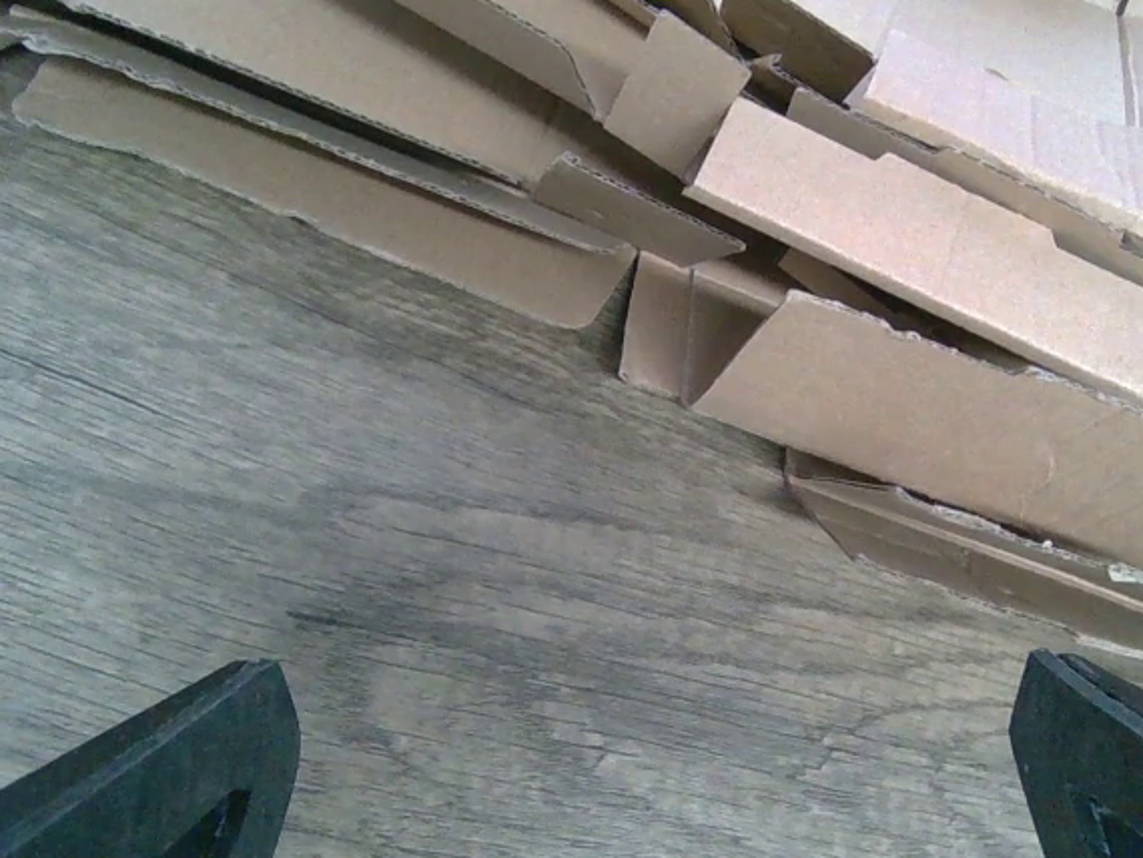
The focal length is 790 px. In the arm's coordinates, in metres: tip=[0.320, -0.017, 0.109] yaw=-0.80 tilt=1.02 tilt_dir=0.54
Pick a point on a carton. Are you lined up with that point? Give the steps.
Carton: at (893, 225)
Spot straight below the gripper: (501, 791)
Error right in the image ≈ 0.068 m
Error up in the image ≈ 0.117 m
Image right, in the arm's axes = (cos(yaw), sin(yaw)) = (cos(-0.80), sin(-0.80)) = (0.697, -0.717)
Image up, in the arm's axes = (-sin(yaw), cos(yaw)) = (0.717, 0.697)
Move = error right × image right + error up × image up = 0.068 × (0.697, -0.717) + 0.117 × (0.717, 0.697) = (0.131, 0.033) m
Goal = tip + move = (0.320, -0.017) + (0.131, 0.033) = (0.451, 0.016) m
Distance to move = √(0.131² + 0.033²) = 0.135 m
Lined up (within 0.02 m)? 0.135 ≥ 0.02, so no
